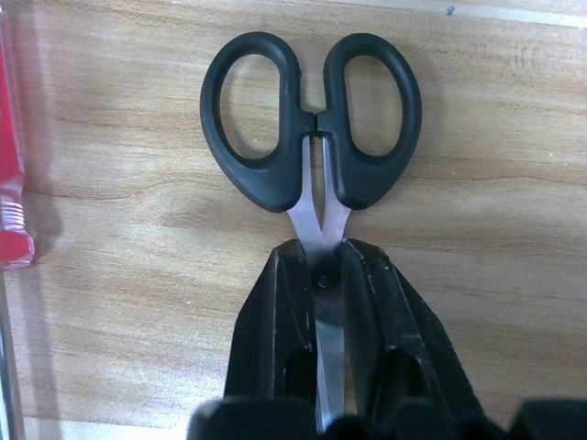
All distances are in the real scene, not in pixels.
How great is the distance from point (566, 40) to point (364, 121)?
71 millimetres

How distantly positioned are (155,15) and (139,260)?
0.258 feet

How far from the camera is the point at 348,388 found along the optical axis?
0.100 metres

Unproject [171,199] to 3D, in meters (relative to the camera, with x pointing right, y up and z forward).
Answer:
(-0.038, 0.007, 0.114)

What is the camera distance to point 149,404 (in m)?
0.113

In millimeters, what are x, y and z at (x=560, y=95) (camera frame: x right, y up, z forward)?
(85, 40, 113)

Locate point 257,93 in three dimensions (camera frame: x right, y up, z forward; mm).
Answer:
(-11, 40, 113)

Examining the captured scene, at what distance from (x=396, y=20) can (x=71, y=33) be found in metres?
0.104

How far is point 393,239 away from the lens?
0.111 meters

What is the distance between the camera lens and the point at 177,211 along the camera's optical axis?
114 mm

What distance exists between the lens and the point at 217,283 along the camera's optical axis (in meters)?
0.113

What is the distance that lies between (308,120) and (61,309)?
97 mm

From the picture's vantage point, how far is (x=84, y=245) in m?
0.114

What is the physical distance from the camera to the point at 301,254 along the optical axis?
89 millimetres

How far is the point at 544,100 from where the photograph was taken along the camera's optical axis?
0.372 ft

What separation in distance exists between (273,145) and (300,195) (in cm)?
1.9

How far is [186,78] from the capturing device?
114 millimetres

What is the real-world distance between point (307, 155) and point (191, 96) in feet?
0.138
